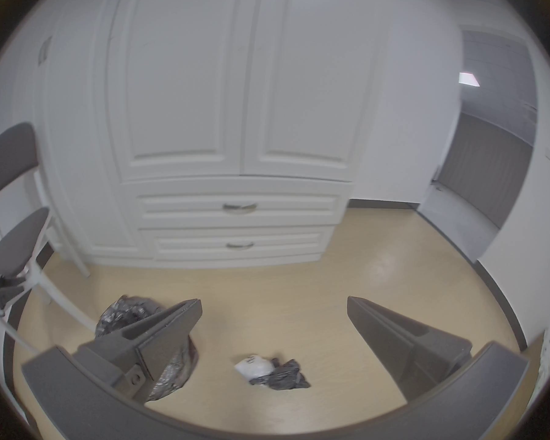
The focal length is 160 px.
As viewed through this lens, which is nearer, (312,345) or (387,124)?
(312,345)

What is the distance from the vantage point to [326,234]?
68.3 cm

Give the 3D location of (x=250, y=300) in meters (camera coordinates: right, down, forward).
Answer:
(-0.099, 0.329, 0.596)

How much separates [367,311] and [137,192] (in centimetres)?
60.1

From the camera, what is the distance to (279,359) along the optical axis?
42.4 centimetres

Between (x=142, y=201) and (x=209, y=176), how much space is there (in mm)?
250

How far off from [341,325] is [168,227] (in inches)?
30.12

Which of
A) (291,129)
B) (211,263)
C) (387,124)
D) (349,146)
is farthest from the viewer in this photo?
(387,124)

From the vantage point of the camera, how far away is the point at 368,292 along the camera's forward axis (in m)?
0.673

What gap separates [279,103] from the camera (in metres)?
0.356

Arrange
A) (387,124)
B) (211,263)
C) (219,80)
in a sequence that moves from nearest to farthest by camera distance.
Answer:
(219,80)
(211,263)
(387,124)

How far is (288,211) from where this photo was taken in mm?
555

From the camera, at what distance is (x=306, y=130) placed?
41.1 centimetres

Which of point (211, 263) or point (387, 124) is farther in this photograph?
point (387, 124)

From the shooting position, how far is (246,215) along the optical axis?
0.532 meters

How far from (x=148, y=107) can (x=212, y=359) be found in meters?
0.772

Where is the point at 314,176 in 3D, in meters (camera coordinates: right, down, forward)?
(0.129, -0.140, 0.501)

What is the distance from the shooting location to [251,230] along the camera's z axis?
0.587 metres

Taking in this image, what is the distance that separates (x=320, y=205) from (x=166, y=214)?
541mm

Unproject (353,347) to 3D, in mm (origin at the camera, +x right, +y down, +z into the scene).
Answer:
(301, 482, 461)

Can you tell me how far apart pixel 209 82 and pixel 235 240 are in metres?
0.520

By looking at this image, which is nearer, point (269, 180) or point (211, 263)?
point (269, 180)

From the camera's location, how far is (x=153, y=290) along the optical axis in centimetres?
54.2
